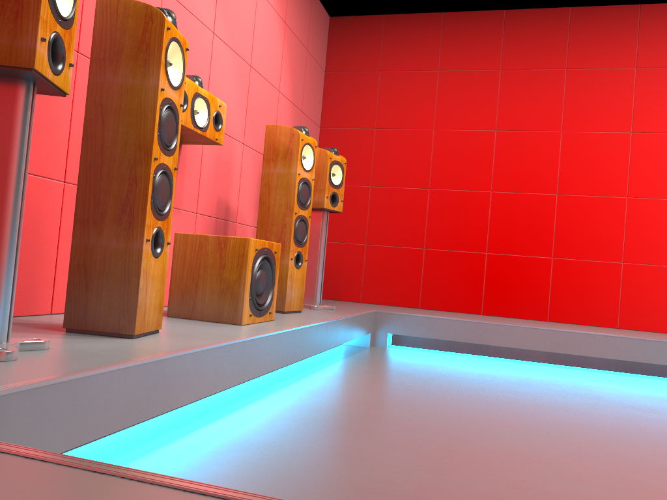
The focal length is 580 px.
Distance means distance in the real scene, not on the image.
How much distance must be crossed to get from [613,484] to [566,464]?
6.2 inches

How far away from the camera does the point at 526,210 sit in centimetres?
459

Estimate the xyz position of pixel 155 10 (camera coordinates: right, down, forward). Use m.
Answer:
(-0.54, -0.73, 1.76)

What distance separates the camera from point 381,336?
404 centimetres

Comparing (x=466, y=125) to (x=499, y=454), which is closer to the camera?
(x=499, y=454)

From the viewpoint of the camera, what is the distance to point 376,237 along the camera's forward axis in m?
4.90

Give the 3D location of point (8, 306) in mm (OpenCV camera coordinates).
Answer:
(-752, 130, 1338)

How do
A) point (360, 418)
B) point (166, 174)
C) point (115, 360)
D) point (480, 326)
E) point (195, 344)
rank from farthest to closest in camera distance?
1. point (480, 326)
2. point (360, 418)
3. point (166, 174)
4. point (195, 344)
5. point (115, 360)

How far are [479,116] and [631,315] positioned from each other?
194cm

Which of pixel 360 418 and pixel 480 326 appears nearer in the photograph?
pixel 360 418

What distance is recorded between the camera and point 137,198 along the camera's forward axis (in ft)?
5.72

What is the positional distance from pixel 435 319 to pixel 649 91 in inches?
96.1

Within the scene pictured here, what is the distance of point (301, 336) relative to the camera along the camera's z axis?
8.28 feet

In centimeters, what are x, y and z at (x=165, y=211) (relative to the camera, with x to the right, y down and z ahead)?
(-54, -12, 187)

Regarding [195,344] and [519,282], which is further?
[519,282]

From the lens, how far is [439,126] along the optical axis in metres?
4.81

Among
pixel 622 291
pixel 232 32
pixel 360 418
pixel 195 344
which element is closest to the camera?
pixel 195 344

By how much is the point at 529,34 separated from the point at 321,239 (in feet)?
8.30

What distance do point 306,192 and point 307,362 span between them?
936 millimetres

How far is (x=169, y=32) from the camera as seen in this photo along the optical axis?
179cm

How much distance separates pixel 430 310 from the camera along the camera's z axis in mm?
4724

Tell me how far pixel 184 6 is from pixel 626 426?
2.75 meters

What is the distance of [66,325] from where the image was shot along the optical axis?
1748mm
